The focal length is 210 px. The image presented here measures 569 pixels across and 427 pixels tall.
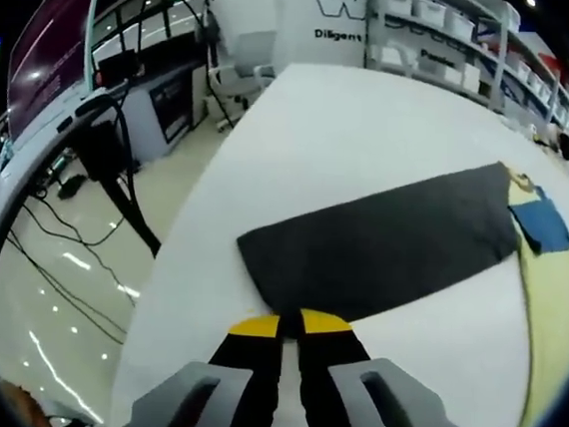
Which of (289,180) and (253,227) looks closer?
(253,227)

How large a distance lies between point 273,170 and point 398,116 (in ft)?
0.970

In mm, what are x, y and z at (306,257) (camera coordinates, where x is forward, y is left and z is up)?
(150, -16, -32)

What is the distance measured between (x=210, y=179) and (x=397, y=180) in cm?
20.7

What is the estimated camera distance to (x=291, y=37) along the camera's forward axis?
1764mm

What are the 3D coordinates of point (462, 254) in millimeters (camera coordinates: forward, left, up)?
(140, -162, -37)

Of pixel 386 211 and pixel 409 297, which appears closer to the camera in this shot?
pixel 409 297

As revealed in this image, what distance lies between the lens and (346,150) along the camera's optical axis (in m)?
0.248

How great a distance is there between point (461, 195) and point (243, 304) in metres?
0.259

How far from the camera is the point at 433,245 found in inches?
5.88

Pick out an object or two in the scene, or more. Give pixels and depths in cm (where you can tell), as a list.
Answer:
- white worktop (359, 127): 29.5 cm
- blue sleeve (543, 224)

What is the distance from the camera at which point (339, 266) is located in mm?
144

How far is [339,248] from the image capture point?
0.154 m

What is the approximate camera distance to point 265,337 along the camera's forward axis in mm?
79

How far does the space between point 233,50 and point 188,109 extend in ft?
2.455

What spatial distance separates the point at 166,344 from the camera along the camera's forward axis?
0.109m

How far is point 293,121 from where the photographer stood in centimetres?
31.0

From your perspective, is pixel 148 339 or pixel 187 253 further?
pixel 187 253
